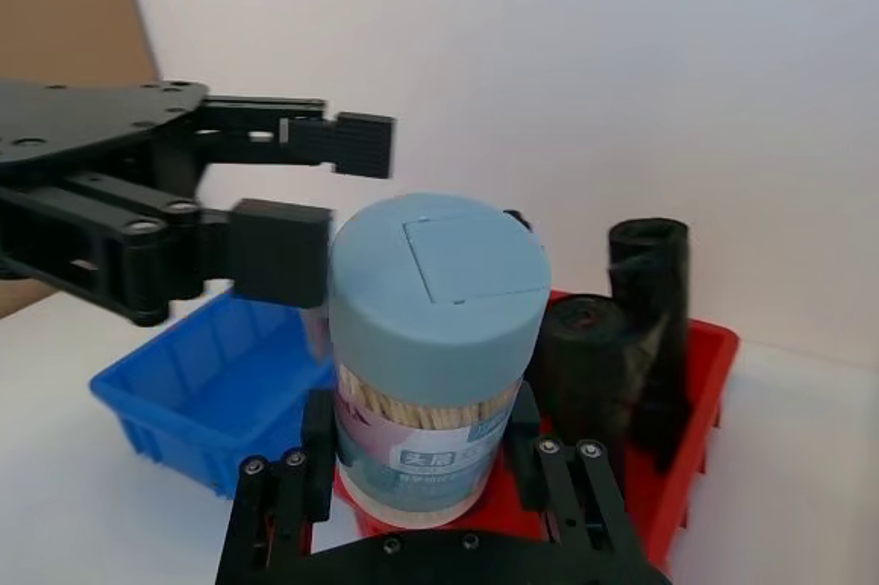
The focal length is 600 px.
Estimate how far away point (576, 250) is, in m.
0.572
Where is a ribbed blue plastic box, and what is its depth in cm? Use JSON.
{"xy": [209, 396], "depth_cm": 53.5}
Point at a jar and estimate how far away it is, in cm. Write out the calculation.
Position in the image: (438, 278)
Edges: (337, 361), (528, 361)
Size in the image = 528 - 337 = 191 px
True size ≈ 4.0 cm
Distance = focal length * true size / size in the image = 600 * 4.0 / 191 = 12.6 cm
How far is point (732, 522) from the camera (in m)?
0.358
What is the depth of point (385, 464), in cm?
13.9
